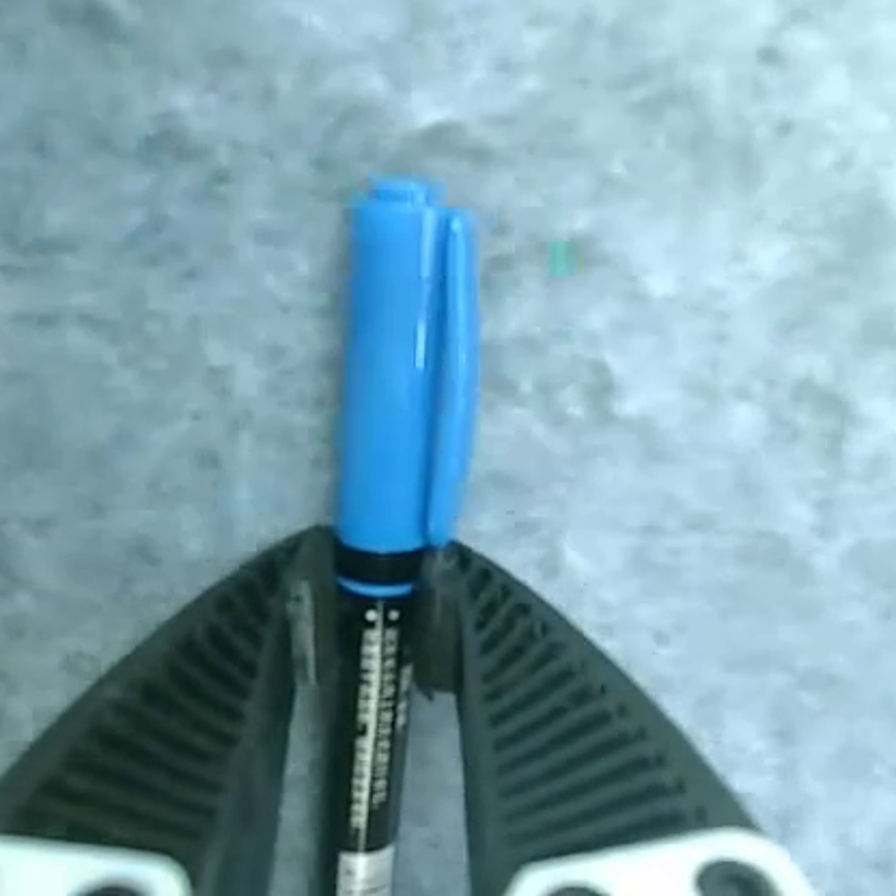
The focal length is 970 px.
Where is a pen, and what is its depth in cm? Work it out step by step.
Location: (408, 401)
Edges: (336, 535), (446, 541)
Apparent size = sqrt((446 - 336)**2 + (541 - 535)**2) = 110 px
Actual size ~ 1.3 cm
Depth = focal length * actual size / apparent size = 970 * 1.3 / 110 = 11.5 cm
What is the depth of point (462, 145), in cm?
10.8
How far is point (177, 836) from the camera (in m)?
0.079
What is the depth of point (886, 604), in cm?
12.2
